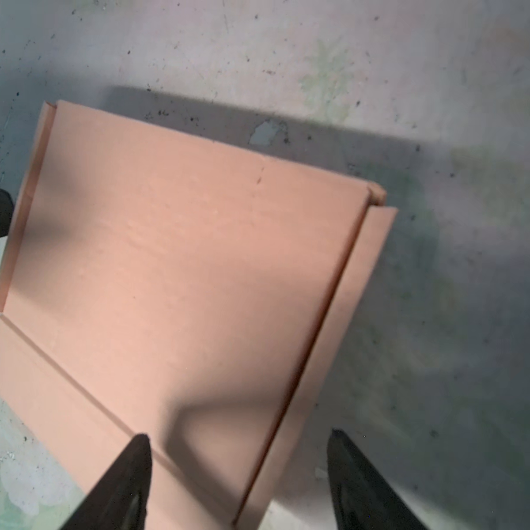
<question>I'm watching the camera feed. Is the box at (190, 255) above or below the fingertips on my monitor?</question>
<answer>above</answer>
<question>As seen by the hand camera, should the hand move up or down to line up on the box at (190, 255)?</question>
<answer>up</answer>
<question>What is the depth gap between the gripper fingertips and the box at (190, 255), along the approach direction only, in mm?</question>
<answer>31 millimeters</answer>
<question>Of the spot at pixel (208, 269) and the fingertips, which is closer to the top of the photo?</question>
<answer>the spot at pixel (208, 269)</answer>
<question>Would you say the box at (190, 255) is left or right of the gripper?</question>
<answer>left</answer>
